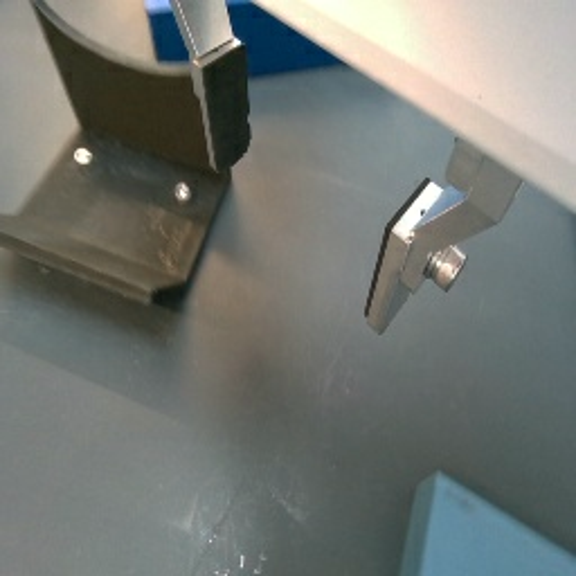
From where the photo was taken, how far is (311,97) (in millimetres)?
301

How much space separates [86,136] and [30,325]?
0.115 m

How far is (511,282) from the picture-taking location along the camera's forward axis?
0.757 ft

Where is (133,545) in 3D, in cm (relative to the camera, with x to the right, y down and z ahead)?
(-6.8, 8.9, 15.9)

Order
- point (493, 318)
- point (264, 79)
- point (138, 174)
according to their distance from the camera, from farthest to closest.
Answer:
1. point (264, 79)
2. point (138, 174)
3. point (493, 318)

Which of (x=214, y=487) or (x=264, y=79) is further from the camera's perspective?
(x=264, y=79)

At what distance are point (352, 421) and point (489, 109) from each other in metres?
0.148

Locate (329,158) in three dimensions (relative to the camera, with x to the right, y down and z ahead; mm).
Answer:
(37, -75, 270)

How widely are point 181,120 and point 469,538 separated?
23.0cm

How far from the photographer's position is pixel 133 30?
0.330 metres

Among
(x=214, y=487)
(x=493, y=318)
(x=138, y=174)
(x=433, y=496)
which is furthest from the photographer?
(x=138, y=174)

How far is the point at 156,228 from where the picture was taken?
22.5cm

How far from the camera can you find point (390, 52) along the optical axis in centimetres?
7.1

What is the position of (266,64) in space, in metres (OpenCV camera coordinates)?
(-0.013, -0.146, 0.303)

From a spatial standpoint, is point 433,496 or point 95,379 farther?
point 95,379

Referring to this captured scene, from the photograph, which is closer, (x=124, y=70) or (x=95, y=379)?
(x=95, y=379)

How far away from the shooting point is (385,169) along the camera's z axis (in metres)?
0.269

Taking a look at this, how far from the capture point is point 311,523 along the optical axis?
0.547ft

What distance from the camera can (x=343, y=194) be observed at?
0.839 feet

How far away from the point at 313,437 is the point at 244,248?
0.329 feet

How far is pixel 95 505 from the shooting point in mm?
165

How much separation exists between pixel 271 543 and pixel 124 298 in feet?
0.436

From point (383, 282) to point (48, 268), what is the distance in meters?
0.205
